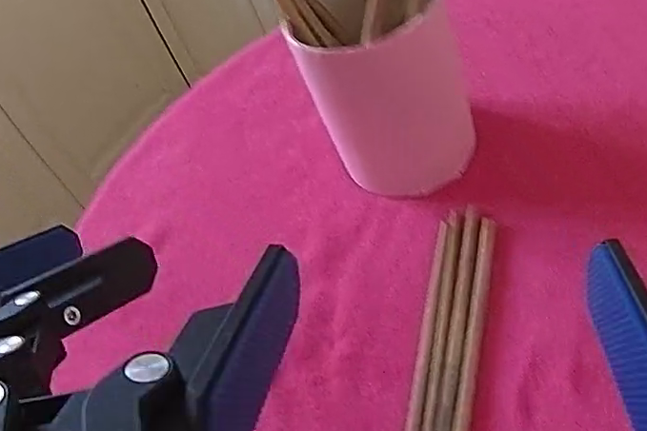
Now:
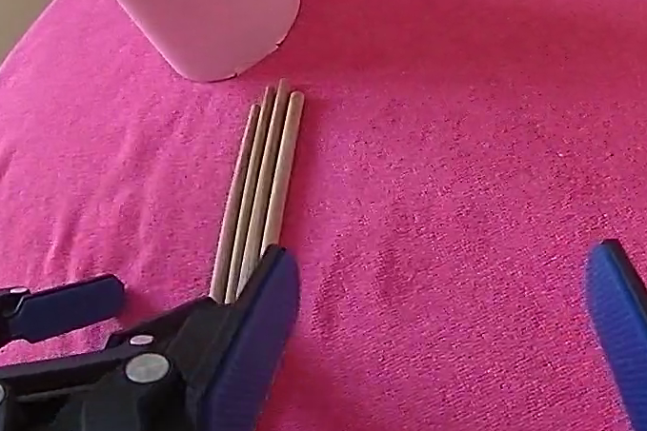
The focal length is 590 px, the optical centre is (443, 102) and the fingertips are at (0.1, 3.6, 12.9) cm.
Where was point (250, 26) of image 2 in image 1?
[443, 156]
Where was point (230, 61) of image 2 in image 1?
[417, 182]
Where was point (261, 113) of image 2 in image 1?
[453, 233]
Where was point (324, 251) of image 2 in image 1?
[521, 351]
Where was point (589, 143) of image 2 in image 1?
out of view
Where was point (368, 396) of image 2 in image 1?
out of view
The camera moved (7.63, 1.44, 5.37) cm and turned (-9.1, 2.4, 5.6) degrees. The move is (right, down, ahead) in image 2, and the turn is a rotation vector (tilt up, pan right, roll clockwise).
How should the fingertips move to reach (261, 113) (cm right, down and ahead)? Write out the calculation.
In image 1: (453, 233)
Lens distortion: small
Without the rotation = (453, 233) rotated by (9.1, -2.4, -5.6) degrees = (436, 137)
Disparity in x = 436 − 261 = 175 px
Pixels from centre = 436 − 443 = -7 px
Depth = (focal length × move right − pixels from centre × move ahead) ÷ disparity = (590 × 7.63 − (-7) × 5.37) ÷ 175 = (4501.7 − (-37.59)) ÷ 175 = 4539.29 ÷ 175 = 25.9 cm
Right of the camera ≈ -8.3 cm
Down from the camera ≈ 0.5 cm
From the fingertips = (right, down, depth) − fingertips = (-8.3, 0.5, 25.9) − (0.1, 3.6, 12.9) = (-8.4, -3.1, 13.0) cm
Between the fingers? no
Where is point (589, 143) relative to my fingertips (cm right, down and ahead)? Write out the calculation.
In image 1: out of view, so can't triangulate
Depth ≈ 21.2 cm
Right of the camera ≈ 5.4 cm
Down from the camera ≈ 1.5 cm
From the fingertips = (right, down, depth) − fingertips = (5.4, 1.5, 21.2) − (0.1, 3.6, 12.9) = (5.3, -2.1, 8.3) cm
Between the fingers? no
